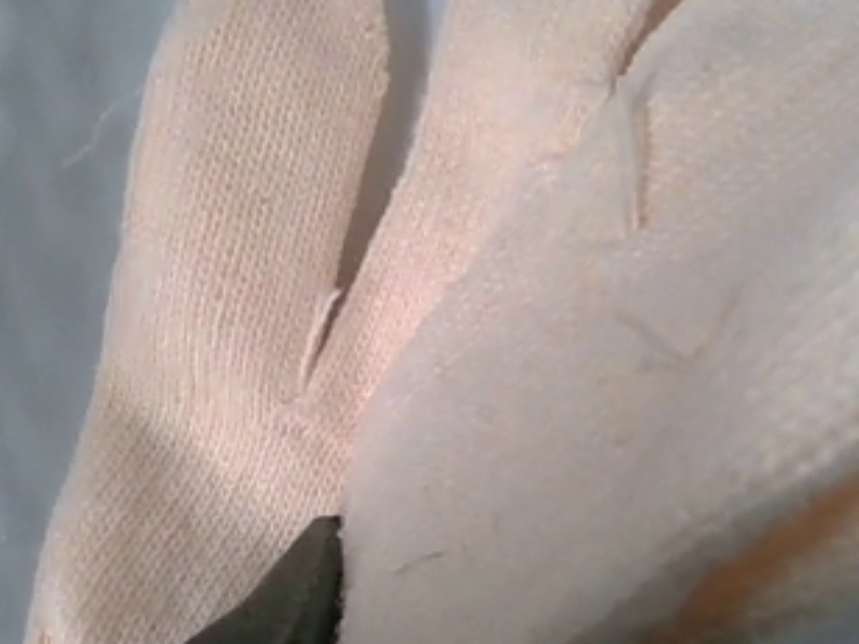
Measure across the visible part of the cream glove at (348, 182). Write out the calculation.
Actual span ~ 5.1 cm
Opposite edges: (160, 51), (465, 263)
Apparent span = sqrt((465 - 160)**2 + (263 - 51)**2) = 371 px
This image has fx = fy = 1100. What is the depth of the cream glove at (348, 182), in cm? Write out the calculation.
Depth = focal length * actual span / apparent span = 1100 * 5.1 / 371 = 15.1 cm
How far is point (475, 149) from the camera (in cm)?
14.1
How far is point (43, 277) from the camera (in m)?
0.162
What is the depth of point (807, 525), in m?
0.077
